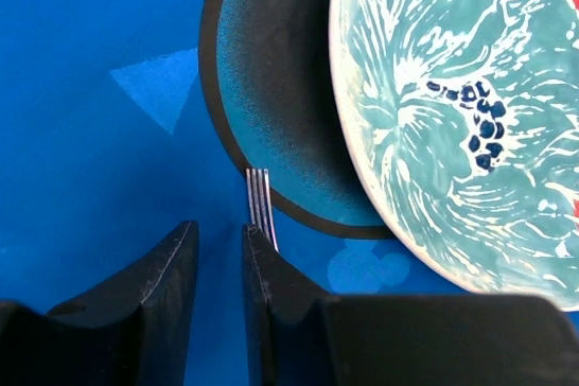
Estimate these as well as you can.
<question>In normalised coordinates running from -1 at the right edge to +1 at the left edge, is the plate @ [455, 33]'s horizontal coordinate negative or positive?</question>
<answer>Negative</answer>
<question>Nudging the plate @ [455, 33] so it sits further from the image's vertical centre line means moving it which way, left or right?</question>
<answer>Right</answer>
